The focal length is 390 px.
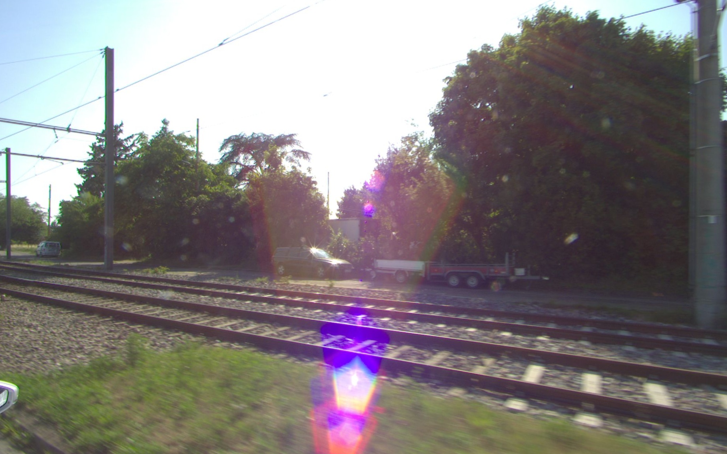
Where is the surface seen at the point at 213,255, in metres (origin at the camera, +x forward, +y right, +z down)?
(30.50, -11.89, 2.19)

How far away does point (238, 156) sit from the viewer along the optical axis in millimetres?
44280

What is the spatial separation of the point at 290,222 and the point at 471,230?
37.3 feet

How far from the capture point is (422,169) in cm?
1895

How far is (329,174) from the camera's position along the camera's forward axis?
48.2m

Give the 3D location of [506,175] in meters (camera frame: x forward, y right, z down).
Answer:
(16.72, 6.13, -2.13)

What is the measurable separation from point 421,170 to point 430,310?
10.4 meters

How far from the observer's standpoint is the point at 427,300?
10890 millimetres

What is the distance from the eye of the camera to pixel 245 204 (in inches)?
1140

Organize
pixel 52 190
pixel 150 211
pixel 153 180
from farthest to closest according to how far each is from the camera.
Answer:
pixel 52 190 → pixel 153 180 → pixel 150 211

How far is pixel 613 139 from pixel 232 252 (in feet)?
88.2

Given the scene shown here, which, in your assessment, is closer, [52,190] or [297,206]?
[297,206]

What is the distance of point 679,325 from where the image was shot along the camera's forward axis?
7.99 metres

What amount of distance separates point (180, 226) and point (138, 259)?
7501 millimetres

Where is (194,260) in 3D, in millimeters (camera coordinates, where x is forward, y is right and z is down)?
(29436, -12970, 2510)

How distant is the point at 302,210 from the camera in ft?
81.8

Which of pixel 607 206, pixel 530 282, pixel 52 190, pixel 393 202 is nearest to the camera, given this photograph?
pixel 530 282

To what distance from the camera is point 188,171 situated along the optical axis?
97.5 feet

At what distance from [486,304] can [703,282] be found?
4.46 m

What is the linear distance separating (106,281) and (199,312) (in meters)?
9.57

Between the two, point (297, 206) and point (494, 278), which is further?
point (297, 206)

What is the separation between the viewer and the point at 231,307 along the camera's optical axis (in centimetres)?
882

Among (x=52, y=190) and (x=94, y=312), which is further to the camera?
(x=52, y=190)
